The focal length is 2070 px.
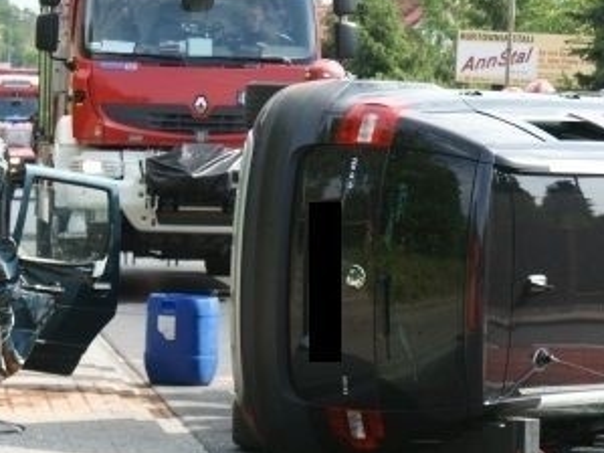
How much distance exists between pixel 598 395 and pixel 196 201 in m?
9.91

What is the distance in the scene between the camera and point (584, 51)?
50061 mm

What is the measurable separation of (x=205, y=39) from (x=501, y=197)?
433 inches

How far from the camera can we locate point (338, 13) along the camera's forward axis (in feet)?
71.7

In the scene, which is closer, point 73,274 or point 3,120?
point 73,274

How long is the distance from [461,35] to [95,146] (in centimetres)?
4906

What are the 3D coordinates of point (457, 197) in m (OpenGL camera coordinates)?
(0.74, 0.14, -9.87)

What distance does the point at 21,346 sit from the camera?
12899mm

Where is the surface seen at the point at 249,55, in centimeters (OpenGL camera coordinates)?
(-52, 169, -2043)

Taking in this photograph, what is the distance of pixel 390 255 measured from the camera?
1004 cm

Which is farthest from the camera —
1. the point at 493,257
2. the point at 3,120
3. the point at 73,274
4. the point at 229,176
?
the point at 3,120

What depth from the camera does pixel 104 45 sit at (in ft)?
66.8

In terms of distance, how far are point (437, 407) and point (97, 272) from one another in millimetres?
3984

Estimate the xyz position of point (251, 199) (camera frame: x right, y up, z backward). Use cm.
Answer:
(-26, 14, -1059)

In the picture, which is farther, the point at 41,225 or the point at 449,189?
the point at 41,225

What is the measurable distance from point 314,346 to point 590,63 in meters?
41.8

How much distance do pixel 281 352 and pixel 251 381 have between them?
0.92ft

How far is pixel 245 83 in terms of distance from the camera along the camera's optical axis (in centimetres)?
2022

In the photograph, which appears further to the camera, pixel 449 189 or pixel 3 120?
pixel 3 120

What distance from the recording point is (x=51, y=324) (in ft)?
43.2

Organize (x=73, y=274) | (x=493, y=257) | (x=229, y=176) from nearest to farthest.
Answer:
(x=493, y=257), (x=73, y=274), (x=229, y=176)

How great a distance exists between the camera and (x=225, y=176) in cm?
1983

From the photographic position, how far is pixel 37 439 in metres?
11.0
